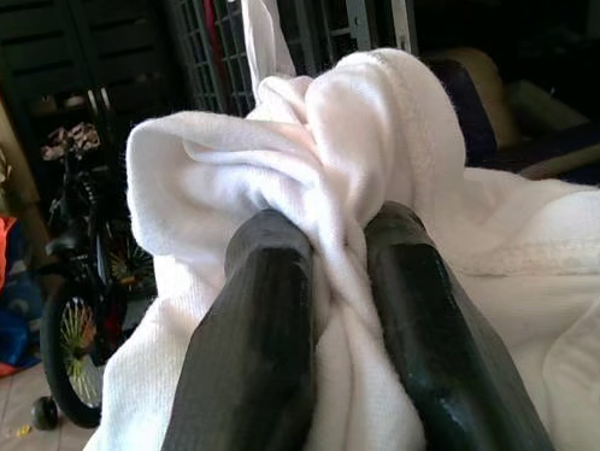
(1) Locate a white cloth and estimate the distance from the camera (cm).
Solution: (265, 153), 8.6 centimetres
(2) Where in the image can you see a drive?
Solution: There isn't a drive in this view.
